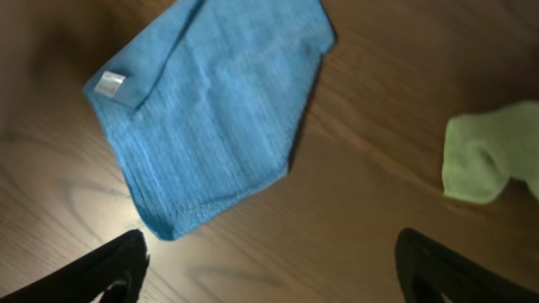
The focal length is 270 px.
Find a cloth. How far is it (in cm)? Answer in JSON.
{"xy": [199, 116], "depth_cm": 33.3}
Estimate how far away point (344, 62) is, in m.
0.33
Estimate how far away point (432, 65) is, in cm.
33.0
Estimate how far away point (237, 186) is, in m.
0.33
